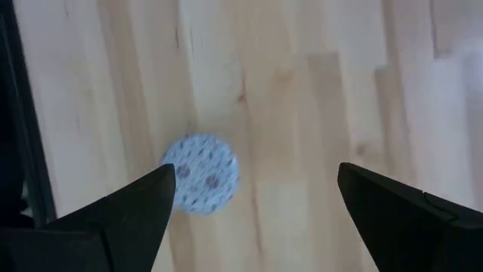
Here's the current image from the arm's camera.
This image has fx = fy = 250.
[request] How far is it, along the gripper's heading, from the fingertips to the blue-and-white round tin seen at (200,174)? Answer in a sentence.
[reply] In the gripper's forward direction, the gap from the tips to the blue-and-white round tin measures 7.0 cm.
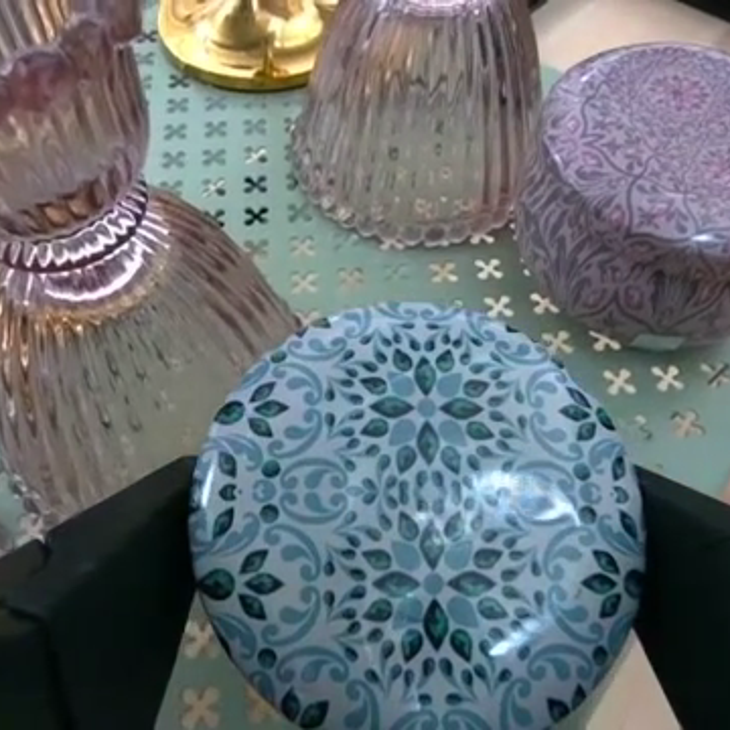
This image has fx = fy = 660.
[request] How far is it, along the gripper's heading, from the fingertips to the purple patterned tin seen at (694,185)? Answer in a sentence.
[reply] In the gripper's forward direction, the gap from the tips to the purple patterned tin measures 2.3 cm.
